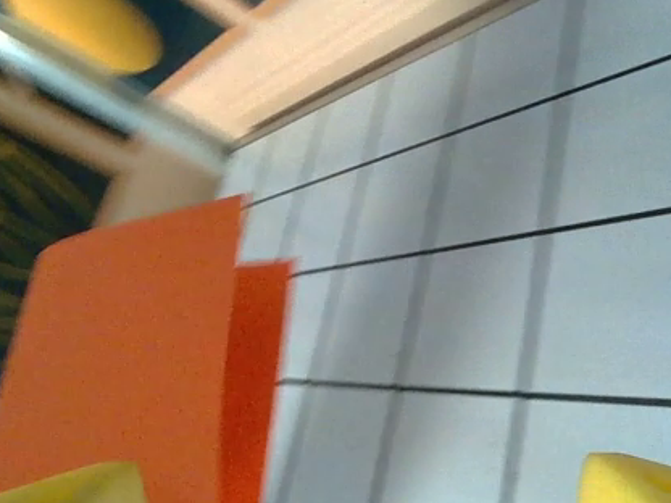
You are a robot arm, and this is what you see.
1. Farther one, the surface at (313, 366) or the surface at (102, 469)?
the surface at (313, 366)
2. What's the camera's distance to the surface at (502, 286)? A rough figure will do.
around 0.39 metres
3. If I'm looking through this camera, how far away is the surface at (181, 170)? A rough figure will do.
around 0.88 metres
4. Determine the distance from the surface at (304, 258) to the surface at (502, 286). A rough figure will do.
around 0.24 metres
